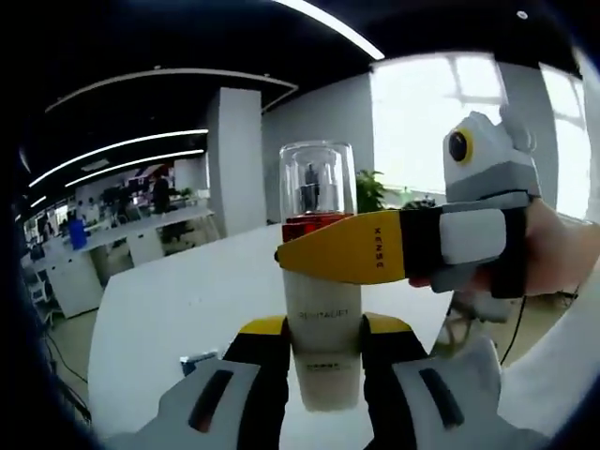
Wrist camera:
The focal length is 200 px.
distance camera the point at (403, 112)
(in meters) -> 1.862m from the camera.
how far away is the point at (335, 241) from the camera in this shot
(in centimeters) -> It's roughly 7.5cm from the lens.
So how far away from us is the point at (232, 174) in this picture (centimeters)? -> I'd say 250.0cm.
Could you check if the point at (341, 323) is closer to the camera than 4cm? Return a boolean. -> false
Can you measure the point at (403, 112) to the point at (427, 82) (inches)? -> About 20.4in apart.
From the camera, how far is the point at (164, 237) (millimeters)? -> Around 2376mm.
